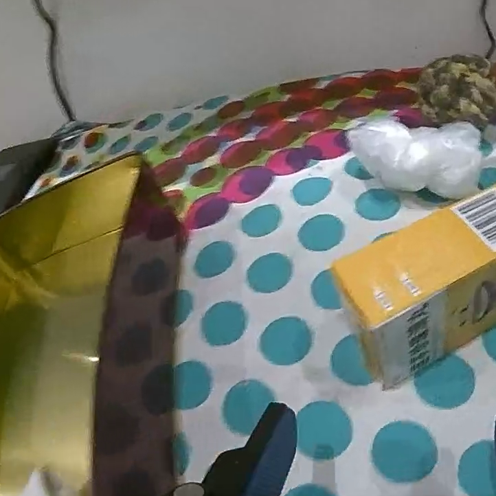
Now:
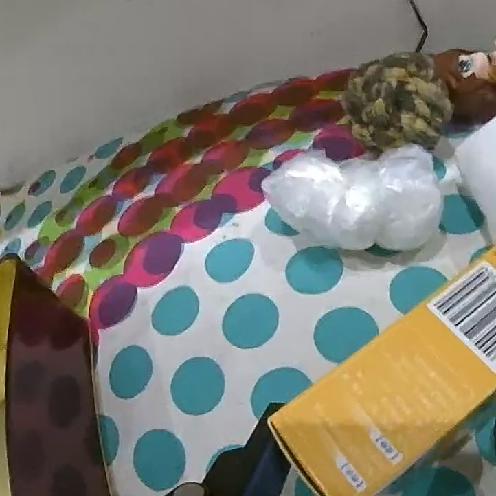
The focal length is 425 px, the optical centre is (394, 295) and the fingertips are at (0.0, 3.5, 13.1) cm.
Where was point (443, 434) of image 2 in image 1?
[452, 282]
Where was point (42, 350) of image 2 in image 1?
[138, 240]
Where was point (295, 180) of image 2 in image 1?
[374, 132]
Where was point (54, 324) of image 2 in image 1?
[154, 221]
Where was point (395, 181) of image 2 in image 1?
[448, 141]
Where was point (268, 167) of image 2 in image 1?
[351, 131]
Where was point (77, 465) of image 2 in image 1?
[149, 323]
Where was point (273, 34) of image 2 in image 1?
[367, 30]
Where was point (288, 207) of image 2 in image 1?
[366, 149]
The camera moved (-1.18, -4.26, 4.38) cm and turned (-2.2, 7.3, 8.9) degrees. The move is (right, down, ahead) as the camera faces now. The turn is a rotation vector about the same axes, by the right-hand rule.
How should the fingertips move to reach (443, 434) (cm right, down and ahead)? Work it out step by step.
Same point in image 1: (452, 282)
Lens distortion: small
With the camera's turn undone = (452, 282) rotated by (2.2, -7.3, -8.9) degrees = (394, 261)
Shift in y = 261 - 434 = -173 px
Pixels from centre = 261 - 295 = -34 px
Depth = (focal length * move down - pixels from centre * move ahead) / shift = (425 * (-4.26) - (-34) * 4.38) / (-173) = (-1810.5 - (-148.92)) / (-173) = -1661.58 / (-173) = 9.6 cm
Right of the camera ≈ 1.2 cm
Down from the camera ≈ 3.3 cm
From the fingertips = (right, down, depth) - fingertips = (1.2, 3.3, 9.6) - (0.0, 3.5, 13.1) = (1.2, -0.2, -3.5) cm
Would the fingertips close on that exact spot? maybe
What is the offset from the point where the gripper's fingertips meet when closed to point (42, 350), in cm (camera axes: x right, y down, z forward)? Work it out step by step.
Same point in image 1: (138, 240)
Lens distortion: too large to triangulate
Estimated depth ≈ 11.9 cm
Right of the camera ≈ -13.3 cm
Down from the camera ≈ 2.1 cm
From the fingertips = (right, down, depth) - fingertips = (-13.3, 2.1, 11.9) - (0.0, 3.5, 13.1) = (-13.3, -1.4, -1.2) cm
Would the fingertips close on that exact spot? no
